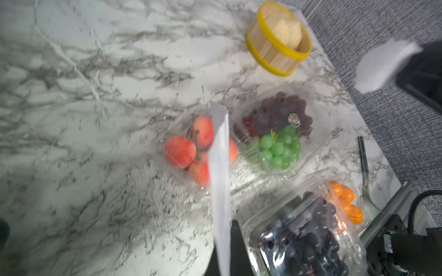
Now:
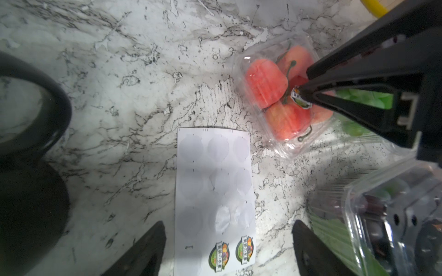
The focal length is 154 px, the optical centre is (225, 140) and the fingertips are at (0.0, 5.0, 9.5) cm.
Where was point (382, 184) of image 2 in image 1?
[274, 214]
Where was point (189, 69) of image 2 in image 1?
[120, 158]
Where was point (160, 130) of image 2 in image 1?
[95, 215]
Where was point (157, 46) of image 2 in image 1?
[90, 148]
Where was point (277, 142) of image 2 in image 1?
[202, 194]
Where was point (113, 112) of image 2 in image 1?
[51, 212]
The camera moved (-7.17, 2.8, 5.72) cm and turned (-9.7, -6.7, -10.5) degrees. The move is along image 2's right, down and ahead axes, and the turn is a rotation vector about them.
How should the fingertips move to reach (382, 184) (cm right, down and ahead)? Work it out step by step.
Same point in image 1: (274, 214)
Lens distortion: small
With the camera's turn undone = (274, 214) rotated by (9.7, 6.7, 10.5) degrees = (279, 195)
Parallax in x = 279 - 382 = -103 px
Pixels from centre = 279 - 225 = 54 px
Depth = (focal length · move right - pixels from centre · move ahead) / parallax = (154 · (-7.17) - 54 · 5.72) / (-103) = (-1104.18 - 308.88) / (-103) = -1413.06 / (-103) = 13.7 cm
Right of the camera ≈ 14.0 cm
Down from the camera ≈ 3.6 cm
From the fingertips = (right, down, depth) - fingertips = (14.0, 3.6, 13.7) - (0.0, 5.0, 9.5) = (14.0, -1.4, 4.2) cm
Would the fingertips close on that exact spot? no
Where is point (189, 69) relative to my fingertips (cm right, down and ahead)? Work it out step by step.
Same point in image 1: (120, 158)
Lens distortion: small, but non-square pixels can throw off triangulation
Depth by eye ≈ 14.6 cm
Right of the camera ≈ -3.5 cm
Down from the camera ≈ -6.3 cm
From the fingertips = (right, down, depth) - fingertips = (-3.5, -6.3, 14.6) - (0.0, 5.0, 9.5) = (-3.5, -11.3, 5.1) cm
Would the fingertips close on that exact spot? no
